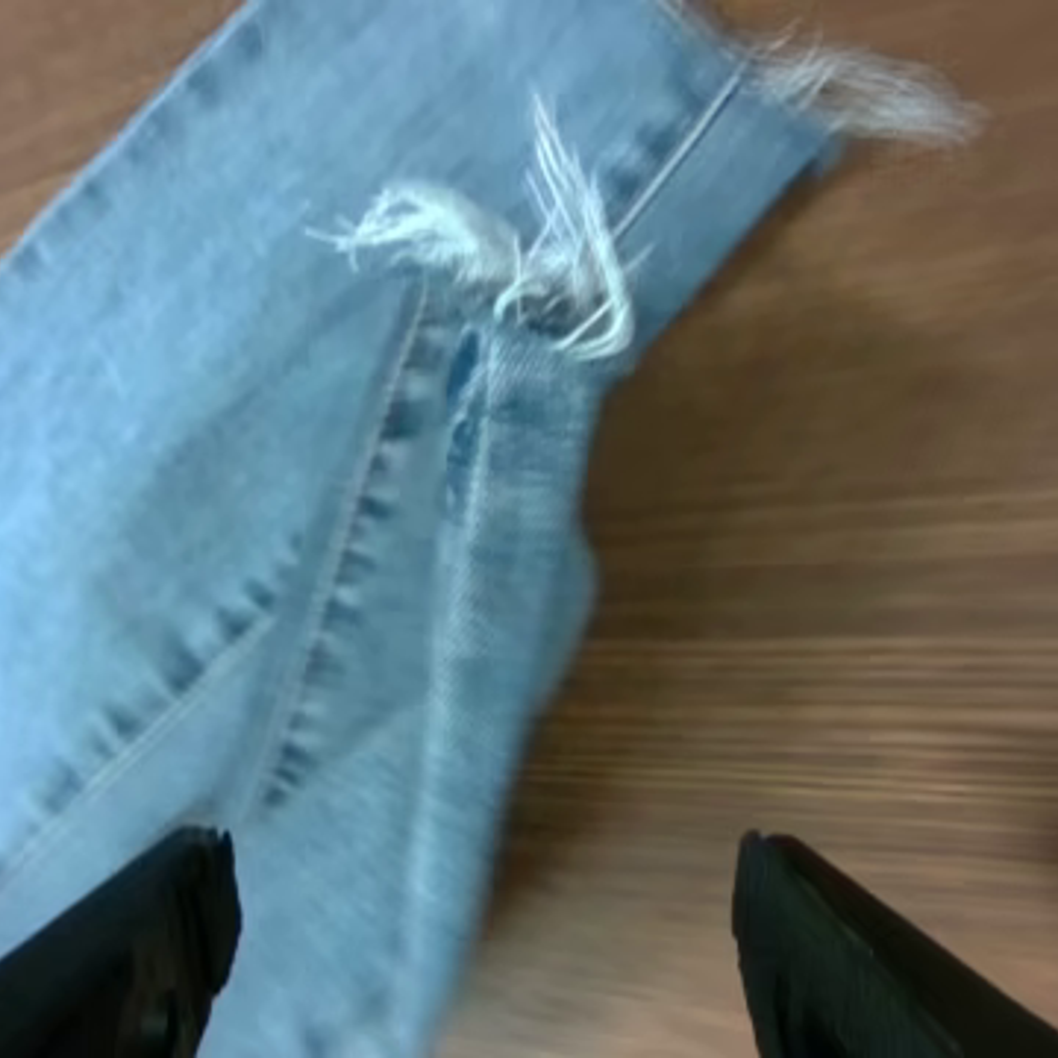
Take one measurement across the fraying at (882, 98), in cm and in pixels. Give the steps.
Physical size ≈ 4.3 cm
Opposite edges: (755, 67), (981, 123)
Size in pixels = √((981 − 755)² + (123 − 67)²) = 233 px
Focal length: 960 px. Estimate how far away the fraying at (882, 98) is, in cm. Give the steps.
Distance = focal length × physical size ÷ size in pixels = 960 × 4.3 ÷ 233 = 17.7 cm
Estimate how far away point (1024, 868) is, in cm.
15.8
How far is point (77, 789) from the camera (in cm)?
24.8
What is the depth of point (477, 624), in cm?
20.3
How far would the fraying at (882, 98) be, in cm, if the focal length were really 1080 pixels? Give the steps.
Distance = focal length × physical size ÷ size in pixels = 1080 × 4.3 ÷ 233 = 19.9 cm
